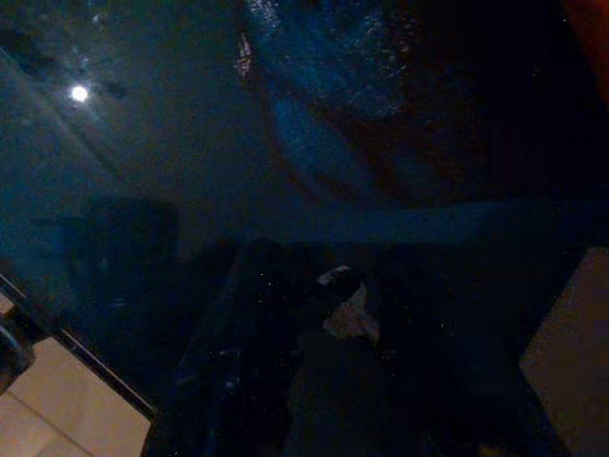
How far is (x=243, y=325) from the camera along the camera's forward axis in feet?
0.226

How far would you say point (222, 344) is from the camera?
0.063 m

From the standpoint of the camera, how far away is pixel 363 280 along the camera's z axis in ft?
0.345

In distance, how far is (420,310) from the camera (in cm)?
7.4

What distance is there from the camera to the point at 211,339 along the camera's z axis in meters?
0.063

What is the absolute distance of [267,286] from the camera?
8.1 centimetres

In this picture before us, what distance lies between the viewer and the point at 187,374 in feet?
0.192

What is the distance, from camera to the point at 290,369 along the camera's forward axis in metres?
0.084

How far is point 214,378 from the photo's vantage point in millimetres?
60
